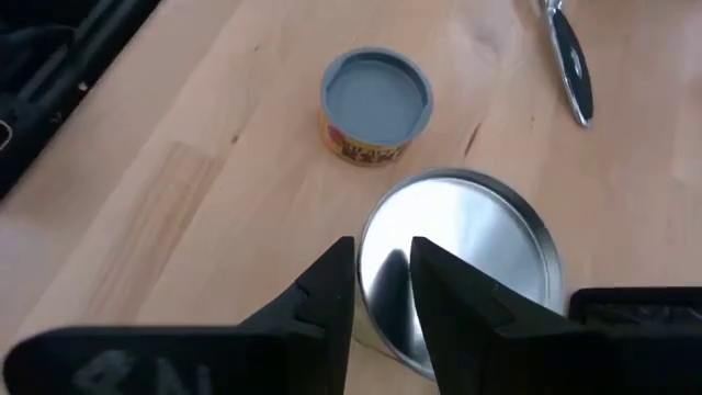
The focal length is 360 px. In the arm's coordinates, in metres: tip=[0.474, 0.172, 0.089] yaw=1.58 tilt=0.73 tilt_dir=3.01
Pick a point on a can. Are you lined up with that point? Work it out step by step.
Can: at (376, 89)
Spot straight below the gripper: (384, 256)
Error right in the picture ≈ 0.012 m (measured parallel to the ground, though from here the point appears left of the landing spot)
Error up in the picture ≈ 0.111 m
Picture right, in the arm's axes = (cos(yaw), sin(yaw)) = (cos(1.58), sin(1.58)) = (-0.009, 1.000)
Picture up, in the arm's axes = (-sin(yaw), cos(yaw)) = (-1.000, -0.009)
Move = error right × picture right + error up × picture up = 0.012 × (-0.009, 1.000) + 0.111 × (-1.000, -0.009) = (-0.111, 0.011) m
New position = tip + move = (0.474, 0.172) + (-0.111, 0.011) = (0.363, 0.183) m
Distance to move = √((-0.111)² + 0.011²) = 0.112 m
Lined up (within 0.02 m)? 0.112 ≥ 0.02, so no
